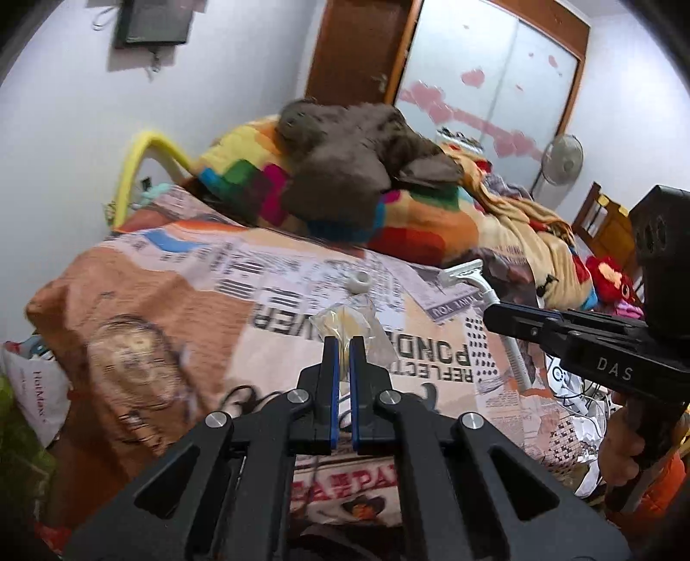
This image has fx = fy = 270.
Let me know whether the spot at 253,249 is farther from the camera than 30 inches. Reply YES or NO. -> NO
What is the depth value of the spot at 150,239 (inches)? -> approx. 15 inches
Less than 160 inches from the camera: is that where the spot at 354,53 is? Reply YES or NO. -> YES
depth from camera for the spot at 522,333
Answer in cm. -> approx. 13 centimeters
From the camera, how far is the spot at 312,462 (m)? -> approx. 0.26 meters
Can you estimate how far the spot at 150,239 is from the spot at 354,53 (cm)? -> approx. 273 centimeters
